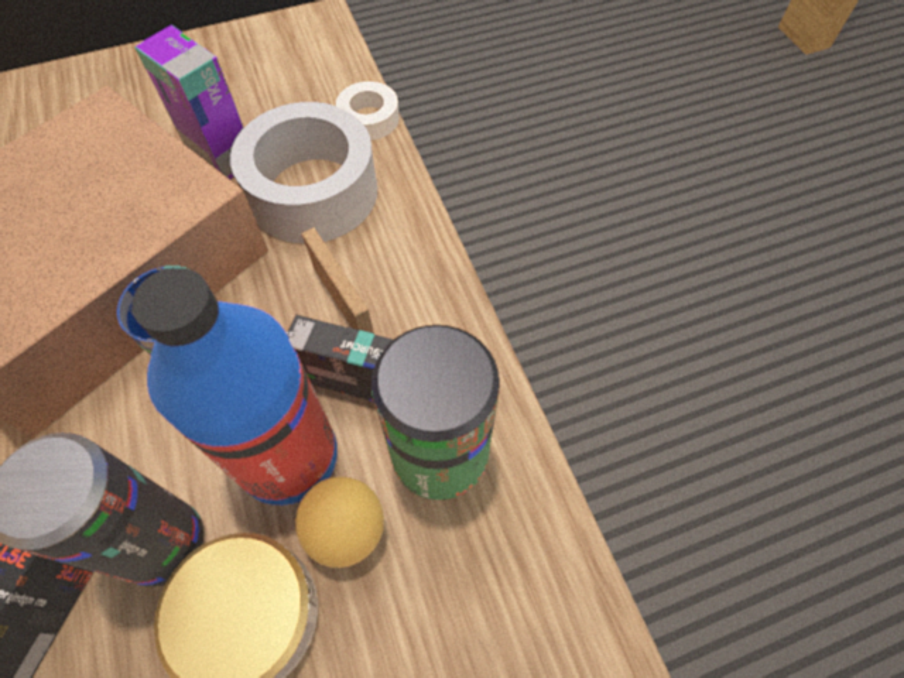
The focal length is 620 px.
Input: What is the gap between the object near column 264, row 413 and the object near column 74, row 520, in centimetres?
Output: around 3.0 cm
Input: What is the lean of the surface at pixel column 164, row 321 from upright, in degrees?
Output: around 90°
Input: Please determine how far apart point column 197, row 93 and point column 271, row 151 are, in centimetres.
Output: around 7.4 cm
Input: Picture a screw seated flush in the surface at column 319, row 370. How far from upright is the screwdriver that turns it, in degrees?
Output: around 90°
